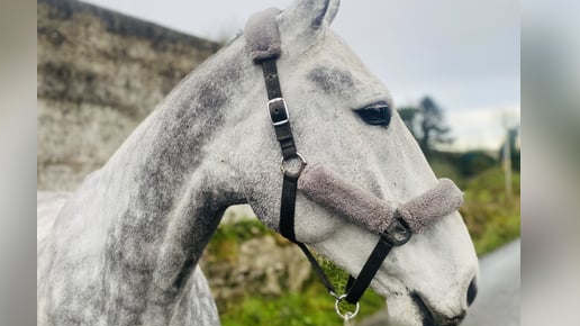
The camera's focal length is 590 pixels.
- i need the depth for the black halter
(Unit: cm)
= 100.5
